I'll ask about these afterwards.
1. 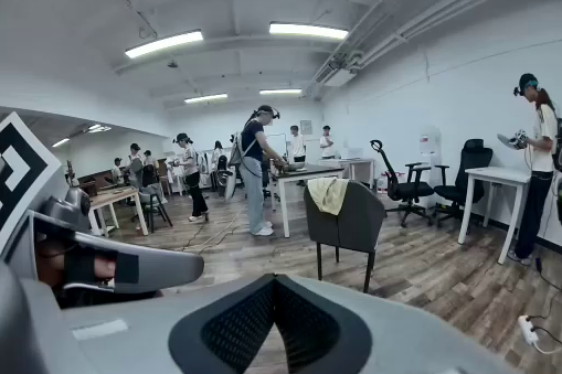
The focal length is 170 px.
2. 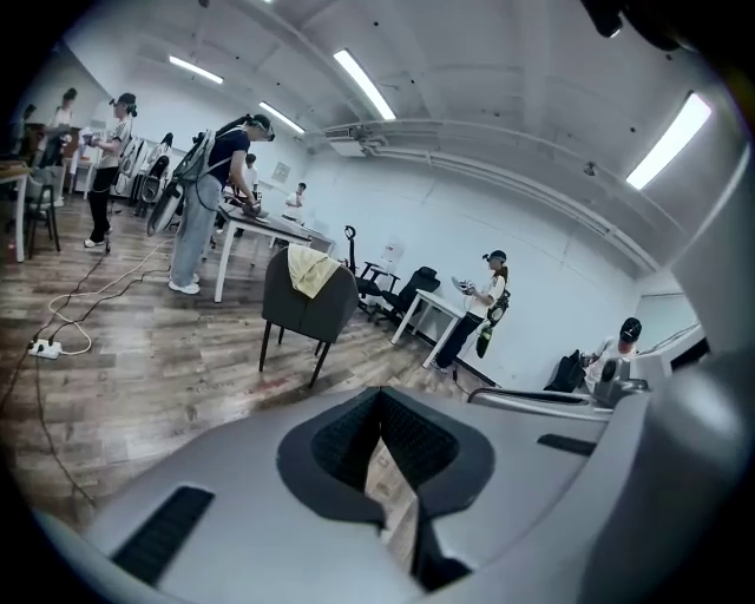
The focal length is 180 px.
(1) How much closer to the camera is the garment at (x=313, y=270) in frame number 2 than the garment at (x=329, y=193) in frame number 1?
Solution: 118 mm
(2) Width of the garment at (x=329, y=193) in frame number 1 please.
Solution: 173 mm
